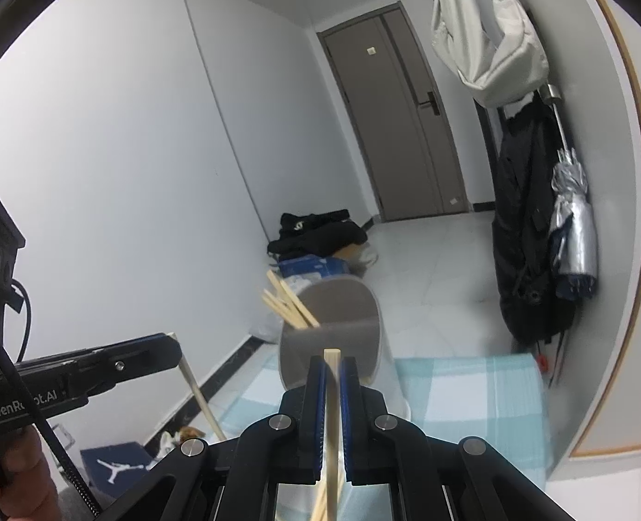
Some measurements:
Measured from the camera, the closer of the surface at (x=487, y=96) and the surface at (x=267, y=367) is the surface at (x=487, y=96).
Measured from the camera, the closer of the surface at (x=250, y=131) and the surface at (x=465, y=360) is the surface at (x=465, y=360).
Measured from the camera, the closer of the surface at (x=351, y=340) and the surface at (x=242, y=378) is the surface at (x=351, y=340).
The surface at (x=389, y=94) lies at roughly two hundred fourteen centimetres from the camera.
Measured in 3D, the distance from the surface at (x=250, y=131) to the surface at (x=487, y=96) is one hundred forty-one centimetres.
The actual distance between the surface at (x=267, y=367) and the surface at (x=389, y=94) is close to two hundred forty-four centimetres.
